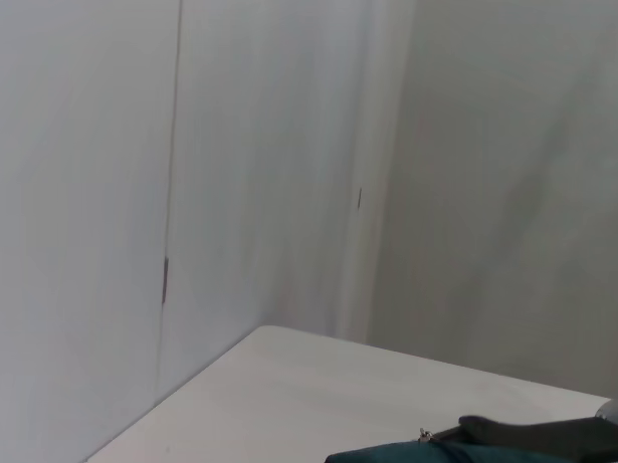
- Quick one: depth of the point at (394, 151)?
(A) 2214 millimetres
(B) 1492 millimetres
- B
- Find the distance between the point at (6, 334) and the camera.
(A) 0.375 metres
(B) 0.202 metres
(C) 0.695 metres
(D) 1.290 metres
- A
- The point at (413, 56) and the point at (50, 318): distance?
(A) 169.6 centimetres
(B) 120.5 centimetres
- B
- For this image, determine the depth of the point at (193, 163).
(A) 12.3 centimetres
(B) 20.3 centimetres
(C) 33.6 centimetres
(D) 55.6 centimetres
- D
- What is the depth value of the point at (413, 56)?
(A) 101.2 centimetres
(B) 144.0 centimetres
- B
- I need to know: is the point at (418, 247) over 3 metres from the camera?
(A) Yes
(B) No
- B
